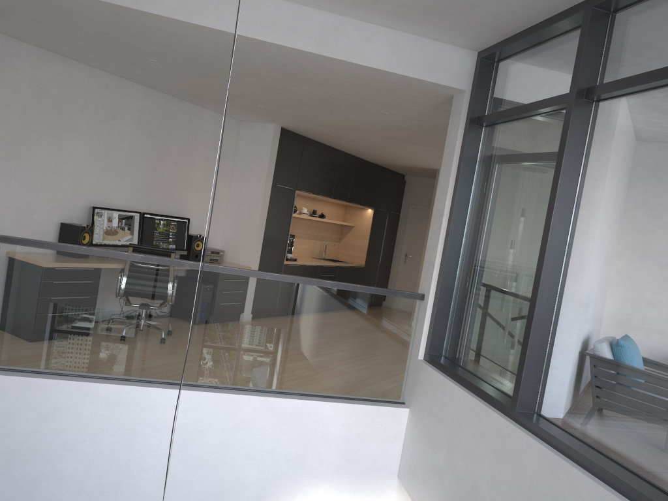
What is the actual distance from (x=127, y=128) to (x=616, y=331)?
545 cm

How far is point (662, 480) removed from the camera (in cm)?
244

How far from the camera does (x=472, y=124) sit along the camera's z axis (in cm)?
439

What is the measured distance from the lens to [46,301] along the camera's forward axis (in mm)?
3899

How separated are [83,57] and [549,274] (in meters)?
4.71

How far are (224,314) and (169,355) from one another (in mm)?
483

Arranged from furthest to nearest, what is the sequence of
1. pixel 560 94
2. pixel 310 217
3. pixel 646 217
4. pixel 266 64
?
1. pixel 310 217
2. pixel 266 64
3. pixel 560 94
4. pixel 646 217

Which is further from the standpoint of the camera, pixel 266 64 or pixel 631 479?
pixel 266 64

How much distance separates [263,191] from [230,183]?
0.59 m

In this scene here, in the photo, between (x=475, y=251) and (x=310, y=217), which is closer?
(x=475, y=251)

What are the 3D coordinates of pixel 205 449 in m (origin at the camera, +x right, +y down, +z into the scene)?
(-0.92, 1.43, 4.16)

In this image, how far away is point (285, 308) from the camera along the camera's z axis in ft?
14.2

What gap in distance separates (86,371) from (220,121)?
4.48 meters

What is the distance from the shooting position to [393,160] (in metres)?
9.54

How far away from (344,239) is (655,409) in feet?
28.1

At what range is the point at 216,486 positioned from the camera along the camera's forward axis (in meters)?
4.21

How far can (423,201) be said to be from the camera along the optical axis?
11.5 meters

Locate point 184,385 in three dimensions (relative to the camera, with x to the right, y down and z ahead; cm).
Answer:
(-108, 98, 417)

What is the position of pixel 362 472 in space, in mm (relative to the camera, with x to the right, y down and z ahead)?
(220, 1722, 4485)

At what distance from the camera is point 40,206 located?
5729 mm

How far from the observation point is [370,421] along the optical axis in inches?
176

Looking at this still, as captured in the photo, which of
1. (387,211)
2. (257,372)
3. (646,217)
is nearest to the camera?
(646,217)

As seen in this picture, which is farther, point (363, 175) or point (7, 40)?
point (363, 175)
